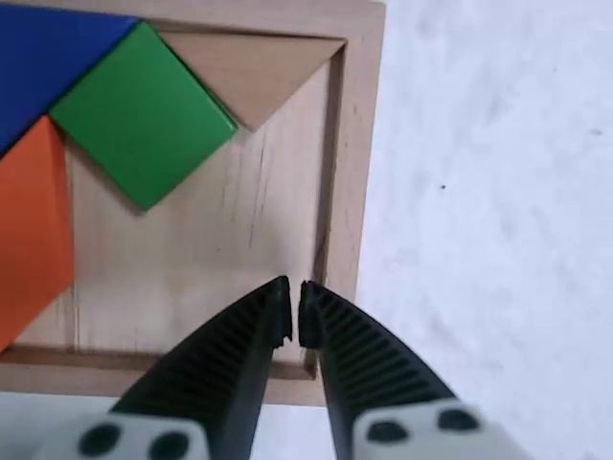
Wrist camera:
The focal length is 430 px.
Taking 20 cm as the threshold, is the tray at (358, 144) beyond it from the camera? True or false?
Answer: False
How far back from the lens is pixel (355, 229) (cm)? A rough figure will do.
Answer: 13 cm
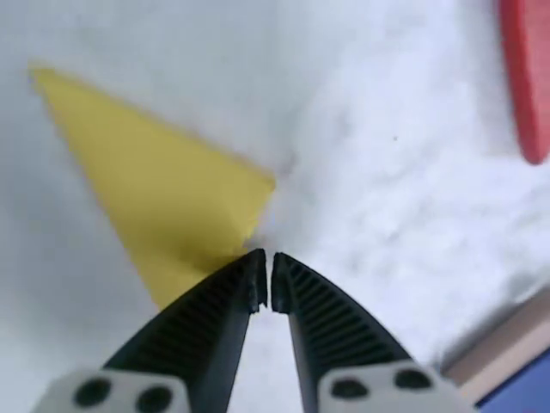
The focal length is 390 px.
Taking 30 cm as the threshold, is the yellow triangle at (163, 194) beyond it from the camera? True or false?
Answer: False
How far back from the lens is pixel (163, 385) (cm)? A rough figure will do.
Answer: 7 cm
